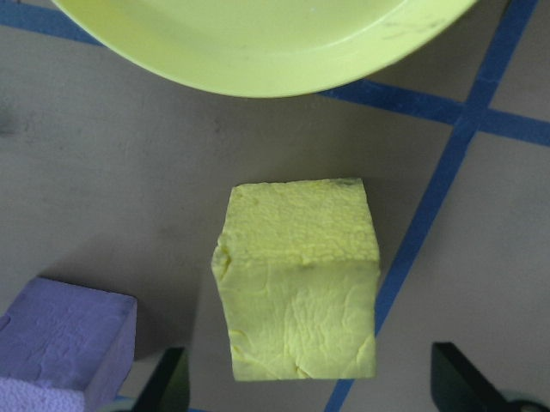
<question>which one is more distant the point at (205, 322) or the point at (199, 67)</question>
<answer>The point at (205, 322)</answer>
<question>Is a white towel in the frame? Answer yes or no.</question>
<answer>No</answer>
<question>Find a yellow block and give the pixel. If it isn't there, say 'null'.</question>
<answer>(296, 278)</answer>
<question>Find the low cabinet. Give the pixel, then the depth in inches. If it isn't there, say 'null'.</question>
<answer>null</answer>
